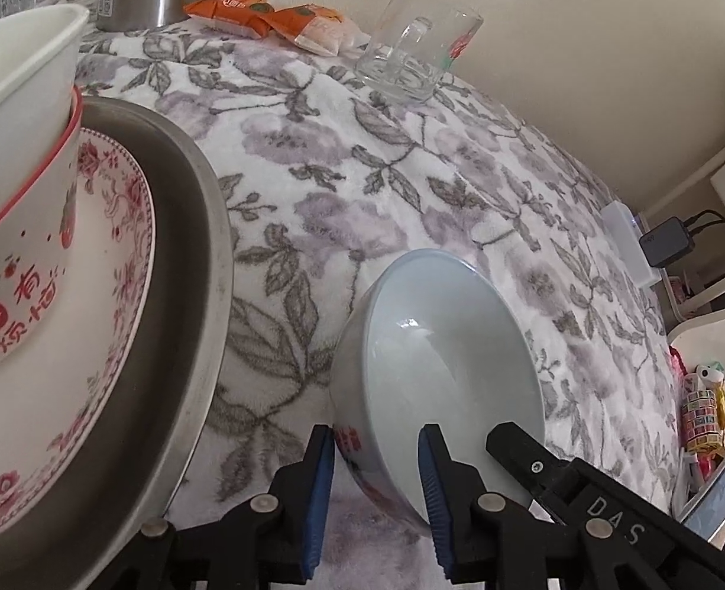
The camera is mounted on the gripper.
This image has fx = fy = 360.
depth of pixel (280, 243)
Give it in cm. 19.1 cm.
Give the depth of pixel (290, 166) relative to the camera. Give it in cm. 22.1 cm.
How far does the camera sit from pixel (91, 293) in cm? 10.8 cm.
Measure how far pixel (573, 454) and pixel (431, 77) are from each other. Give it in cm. 33.7 cm.
